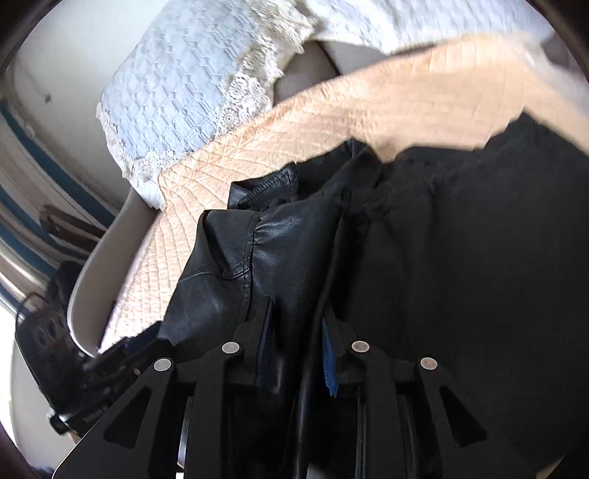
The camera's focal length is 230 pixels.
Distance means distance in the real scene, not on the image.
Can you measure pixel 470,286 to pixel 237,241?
16.1 centimetres
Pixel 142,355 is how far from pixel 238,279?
10.4 centimetres
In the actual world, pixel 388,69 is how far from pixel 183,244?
48.9 centimetres
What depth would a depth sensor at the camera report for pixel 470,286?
9.2 centimetres
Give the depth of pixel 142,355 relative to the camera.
13.5 centimetres
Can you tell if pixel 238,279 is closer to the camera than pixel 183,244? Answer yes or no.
Yes
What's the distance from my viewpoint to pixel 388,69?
28.6 centimetres
